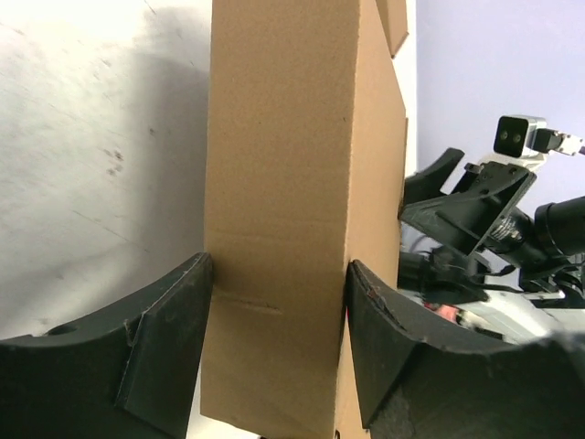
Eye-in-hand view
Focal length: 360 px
<question>Tell me how far into the scene point (138, 189) sits, measured from the camera. Report lengths in m.</question>
<answer>Point (138, 189) appears at a camera distance of 0.18 m.</answer>
<question>Are the camera and point (473, 158) more than 2 m apart? Return a boolean.</question>
<answer>false</answer>
<question>How far off is point (547, 222) from whoever took this picture, in m?</question>
<answer>Point (547, 222) appears at a camera distance of 0.38 m.</answer>
<question>From this vantage point, how far off is point (127, 133), in m?</question>
<answer>The distance from the camera to point (127, 133) comes out to 0.17 m.</answer>
<question>What's the range from the camera to point (283, 162), in m?</question>
<answer>The z-distance from the camera to point (283, 162) is 0.13 m.</answer>
<question>Is point (123, 343) at less than 0.03 m from the camera? Return a boolean.</question>
<answer>false</answer>
<question>How far off is point (114, 54) from whoever took this picture, in m?</question>
<answer>Point (114, 54) sits 0.16 m from the camera.</answer>
<question>Distance of point (473, 158) relative to point (283, 162), in m?</question>
<answer>The 3D distance between point (283, 162) and point (473, 158) comes to 0.73 m.</answer>
